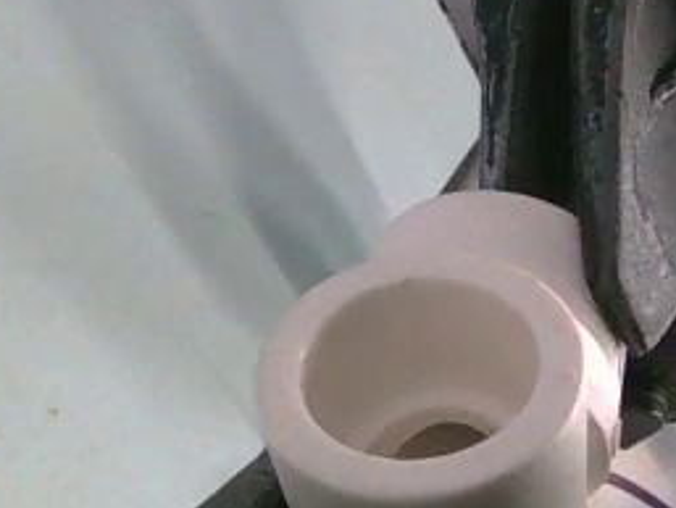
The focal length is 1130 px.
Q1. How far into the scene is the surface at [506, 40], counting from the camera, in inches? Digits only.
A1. 6.4

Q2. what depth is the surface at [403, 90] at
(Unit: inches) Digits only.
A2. 24.6

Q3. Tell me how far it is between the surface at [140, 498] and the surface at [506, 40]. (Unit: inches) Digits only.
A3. 10.6

